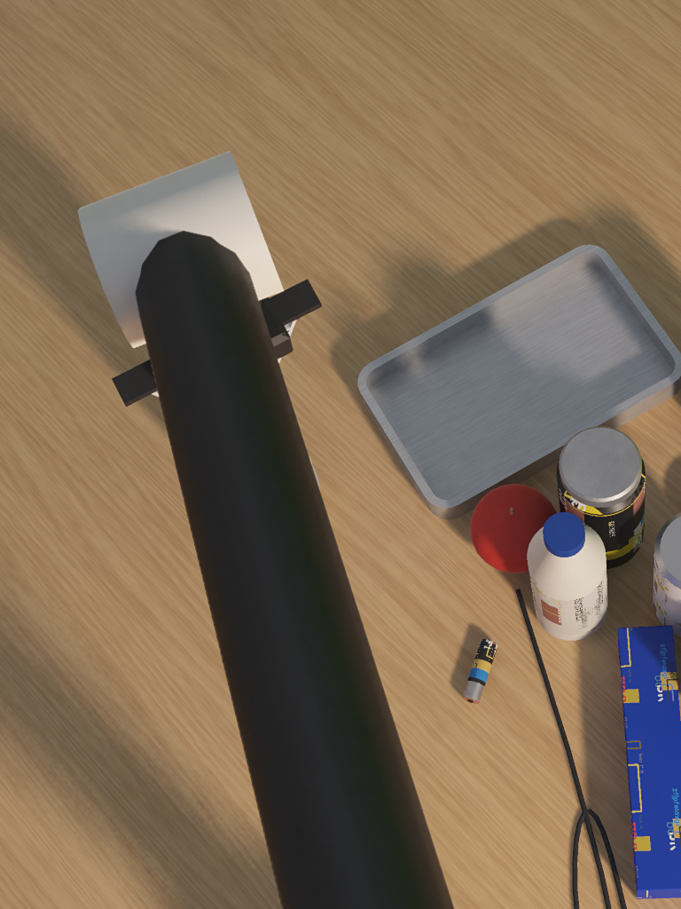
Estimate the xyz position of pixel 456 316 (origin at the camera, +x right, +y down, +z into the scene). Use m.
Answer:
(0.099, -0.118, 1.485)

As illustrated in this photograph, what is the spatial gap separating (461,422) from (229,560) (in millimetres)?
772

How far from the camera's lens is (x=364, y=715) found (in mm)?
655

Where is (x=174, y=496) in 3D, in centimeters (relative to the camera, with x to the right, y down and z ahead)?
(-14.2, 3.6, 148.8)

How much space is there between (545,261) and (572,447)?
0.934 feet

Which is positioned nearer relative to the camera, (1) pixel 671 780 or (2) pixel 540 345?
(1) pixel 671 780

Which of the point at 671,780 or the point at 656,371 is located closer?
the point at 671,780

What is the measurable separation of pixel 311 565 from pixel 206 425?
98mm

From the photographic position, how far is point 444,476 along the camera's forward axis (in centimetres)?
145.4

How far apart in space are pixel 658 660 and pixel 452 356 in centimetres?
32.8

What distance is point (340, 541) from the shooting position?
4.752 ft

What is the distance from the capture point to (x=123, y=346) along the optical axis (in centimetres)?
155.4

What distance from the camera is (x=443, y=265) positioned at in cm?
153.7

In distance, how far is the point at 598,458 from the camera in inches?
50.54

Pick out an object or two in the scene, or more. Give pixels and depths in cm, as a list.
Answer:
- jar [605, 489]: 127.3 cm
- bottle [568, 577]: 126.7 cm

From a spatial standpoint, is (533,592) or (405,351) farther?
(405,351)

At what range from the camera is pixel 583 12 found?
63.79 inches

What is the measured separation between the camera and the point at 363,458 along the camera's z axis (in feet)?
4.840
